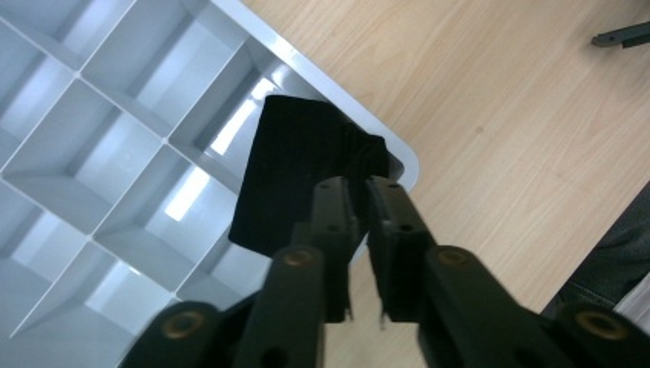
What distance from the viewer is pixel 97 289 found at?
24.9cm

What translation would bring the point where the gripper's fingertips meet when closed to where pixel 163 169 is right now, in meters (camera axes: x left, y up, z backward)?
(0.120, 0.018, -0.112)

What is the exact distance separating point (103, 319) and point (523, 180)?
0.351 m

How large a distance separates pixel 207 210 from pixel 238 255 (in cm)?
4.1

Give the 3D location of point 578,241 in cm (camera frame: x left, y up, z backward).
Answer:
(-22.2, -5.0, -28.9)

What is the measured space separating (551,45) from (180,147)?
11.70 inches

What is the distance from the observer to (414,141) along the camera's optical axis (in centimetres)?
26.5

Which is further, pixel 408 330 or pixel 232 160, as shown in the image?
pixel 408 330

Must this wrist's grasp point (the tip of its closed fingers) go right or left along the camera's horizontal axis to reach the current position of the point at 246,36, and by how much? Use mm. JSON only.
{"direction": "left", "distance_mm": 53}

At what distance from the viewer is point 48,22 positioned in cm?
22.5

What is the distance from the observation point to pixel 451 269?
0.219ft

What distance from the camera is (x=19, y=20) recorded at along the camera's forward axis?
8.14 inches

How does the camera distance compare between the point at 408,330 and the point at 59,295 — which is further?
the point at 408,330

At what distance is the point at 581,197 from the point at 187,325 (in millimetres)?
336

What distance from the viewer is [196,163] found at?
0.661 feet

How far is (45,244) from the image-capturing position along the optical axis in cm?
24.3

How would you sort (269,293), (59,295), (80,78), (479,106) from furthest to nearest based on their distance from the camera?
(479,106)
(59,295)
(80,78)
(269,293)

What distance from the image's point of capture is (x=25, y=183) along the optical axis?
0.197 meters

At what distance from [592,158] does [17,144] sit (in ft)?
1.469

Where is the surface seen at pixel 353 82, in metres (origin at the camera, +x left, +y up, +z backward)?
(-0.022, 0.079, -0.256)

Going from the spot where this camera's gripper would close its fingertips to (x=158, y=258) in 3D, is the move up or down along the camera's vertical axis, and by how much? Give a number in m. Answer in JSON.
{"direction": "down", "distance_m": 0.043}

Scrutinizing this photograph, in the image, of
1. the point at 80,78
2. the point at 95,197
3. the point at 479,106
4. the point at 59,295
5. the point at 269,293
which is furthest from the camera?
the point at 479,106

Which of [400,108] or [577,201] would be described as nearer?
[400,108]

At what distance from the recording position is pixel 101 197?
0.244 m

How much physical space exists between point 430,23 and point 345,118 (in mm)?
136

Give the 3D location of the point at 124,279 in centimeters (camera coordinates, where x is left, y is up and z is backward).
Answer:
(15.2, -7.2, -25.0)

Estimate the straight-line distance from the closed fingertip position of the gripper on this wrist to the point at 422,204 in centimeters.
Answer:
17.2
